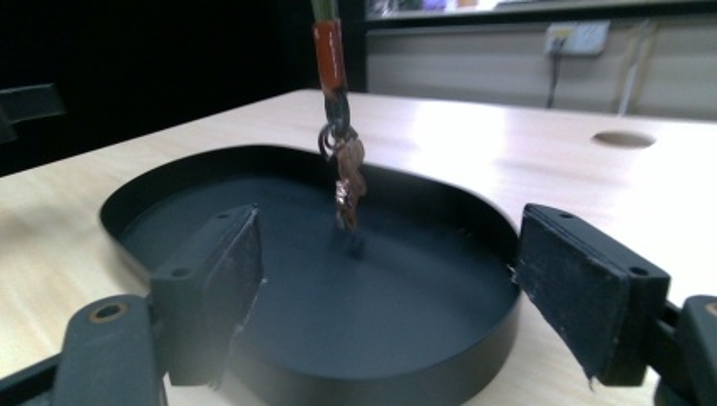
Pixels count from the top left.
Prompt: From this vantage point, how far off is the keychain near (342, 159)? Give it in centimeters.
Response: 22.0

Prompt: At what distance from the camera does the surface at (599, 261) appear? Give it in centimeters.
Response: 6.8

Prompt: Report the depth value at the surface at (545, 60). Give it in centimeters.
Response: 129.3

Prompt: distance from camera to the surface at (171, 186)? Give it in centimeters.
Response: 32.2

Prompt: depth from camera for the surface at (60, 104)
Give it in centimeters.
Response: 28.3

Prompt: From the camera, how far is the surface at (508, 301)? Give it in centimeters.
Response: 17.9

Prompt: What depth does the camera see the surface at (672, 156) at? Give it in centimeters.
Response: 31.5

